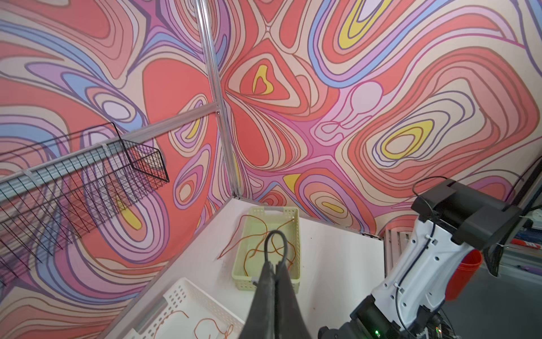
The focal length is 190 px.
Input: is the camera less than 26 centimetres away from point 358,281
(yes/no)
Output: No.
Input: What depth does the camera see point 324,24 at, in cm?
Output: 54.6 centimetres.
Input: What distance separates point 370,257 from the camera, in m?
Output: 0.671 metres.
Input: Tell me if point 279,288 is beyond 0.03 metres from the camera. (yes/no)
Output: Yes.
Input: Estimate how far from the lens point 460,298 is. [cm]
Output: 54.6 centimetres.
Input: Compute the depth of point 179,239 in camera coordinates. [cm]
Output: 77.1 centimetres.
